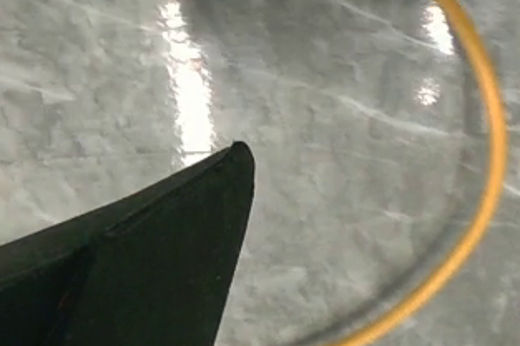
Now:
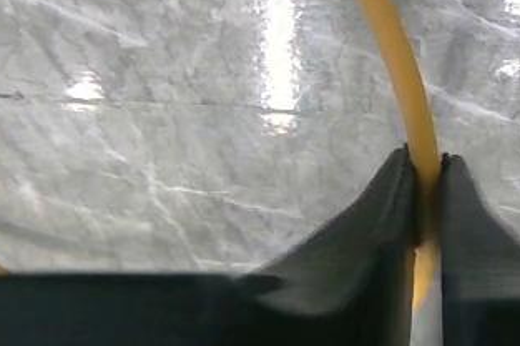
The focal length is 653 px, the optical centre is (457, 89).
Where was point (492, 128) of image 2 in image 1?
[432, 145]
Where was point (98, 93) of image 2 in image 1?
[23, 154]
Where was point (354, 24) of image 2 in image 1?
[287, 55]
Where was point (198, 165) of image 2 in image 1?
hidden
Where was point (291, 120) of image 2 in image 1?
hidden
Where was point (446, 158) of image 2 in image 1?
on the gripper
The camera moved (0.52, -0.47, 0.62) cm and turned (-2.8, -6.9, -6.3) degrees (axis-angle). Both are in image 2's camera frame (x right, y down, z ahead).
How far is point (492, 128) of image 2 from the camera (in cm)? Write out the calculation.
Same point in image 1: (432, 145)
Lens distortion: small
With the camera's turn undone = (432, 145) rotated by (2.8, 6.9, 6.3) degrees = (506, 114)
Shift in x = 506 − 492 = 14 px
Pixels from centre = 506 − 457 = 49 px
Depth = (focal length × move right − pixels from centre × move ahead) ÷ shift = (653 × 0.52 − 49 × 0.62) ÷ 14 = (339.56 − 30.38) ÷ 14 = 309.18 ÷ 14 = 22.1 cm
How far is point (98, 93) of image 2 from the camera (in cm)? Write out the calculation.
Same point in image 1: (23, 154)
Lens distortion: too large to triangulate
Depth by eye ≈ 20.2 cm
